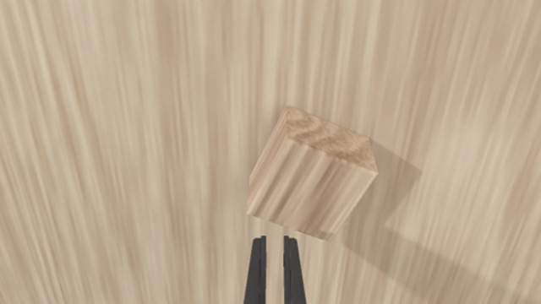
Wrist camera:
How far off is the block at (310,175) from whoever took this picture?
13.4cm
Which has the larger depth value, point (250,130) or point (155,243)?
point (155,243)
Depth to point (4,73), please.
14.1cm
Please verify whether the lens is less than 9cm from point (393,220). (yes/no)
no
Does point (403,10) or point (80,185) sit farther from the camera?
point (80,185)
